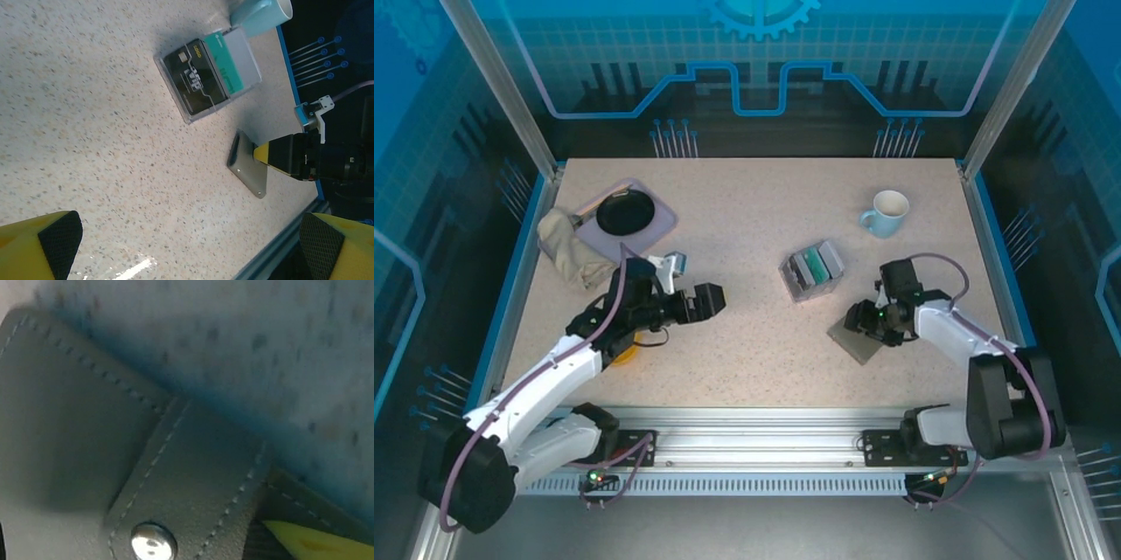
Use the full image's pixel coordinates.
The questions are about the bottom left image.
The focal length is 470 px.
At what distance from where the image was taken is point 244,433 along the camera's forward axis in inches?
3.64

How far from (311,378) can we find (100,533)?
0.054 m

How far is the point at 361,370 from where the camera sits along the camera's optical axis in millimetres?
94

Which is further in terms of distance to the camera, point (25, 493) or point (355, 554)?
point (25, 493)

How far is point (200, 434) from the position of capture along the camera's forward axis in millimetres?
92

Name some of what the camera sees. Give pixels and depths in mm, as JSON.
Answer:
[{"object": "metal snap", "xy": [153, 546], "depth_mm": 98}]

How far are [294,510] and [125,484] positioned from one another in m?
0.033

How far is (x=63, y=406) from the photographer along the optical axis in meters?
0.095

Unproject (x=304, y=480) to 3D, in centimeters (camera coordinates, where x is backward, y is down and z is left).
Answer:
(-10.4, 1.2, -2.4)

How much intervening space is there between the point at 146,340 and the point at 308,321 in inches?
1.29

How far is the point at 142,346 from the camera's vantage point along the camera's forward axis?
0.331 feet

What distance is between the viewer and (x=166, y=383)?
0.103 meters

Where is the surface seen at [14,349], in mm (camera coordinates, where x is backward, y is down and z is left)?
(-95, -15, 37)

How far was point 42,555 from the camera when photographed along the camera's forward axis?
0.105 m

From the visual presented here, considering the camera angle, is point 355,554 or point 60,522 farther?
point 60,522

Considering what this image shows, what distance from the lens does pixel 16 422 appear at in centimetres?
9.8

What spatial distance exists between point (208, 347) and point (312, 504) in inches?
1.44
